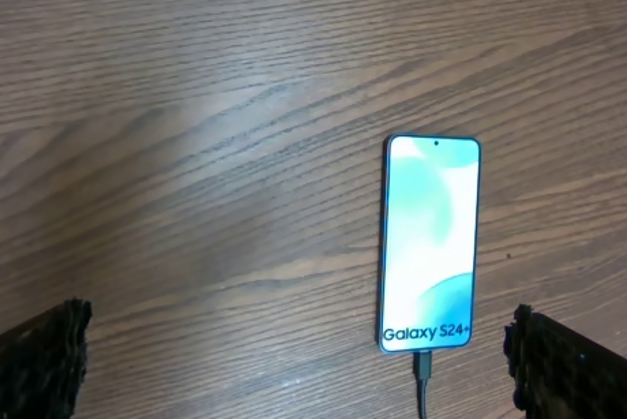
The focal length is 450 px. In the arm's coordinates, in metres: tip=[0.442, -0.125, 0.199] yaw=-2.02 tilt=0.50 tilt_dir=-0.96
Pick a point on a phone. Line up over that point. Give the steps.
Phone: at (432, 164)
Spot straight below the gripper: (223, 218)
Gap right in the picture ≈ 0.149 m
Gap up in the picture ≈ 0.037 m
Picture right, in the arm's axes = (cos(yaw), sin(yaw)) = (cos(-2.02), sin(-2.02)) = (-0.434, -0.901)
Picture up, in the arm's axes = (-sin(yaw), cos(yaw)) = (0.901, -0.434)
Move = gap right * picture right + gap up * picture up = 0.149 * (-0.434, -0.901) + 0.037 * (0.901, -0.434) = (-0.031, -0.150) m
Goal = tip + move = (0.442, -0.125) + (-0.031, -0.150) = (0.411, -0.275) m
Length of the move = sqrt((-0.031)^2 + (-0.150)^2) = 0.153 m
Lined up before the move (within 0.02 m)? 0.153 >= 0.02, so no
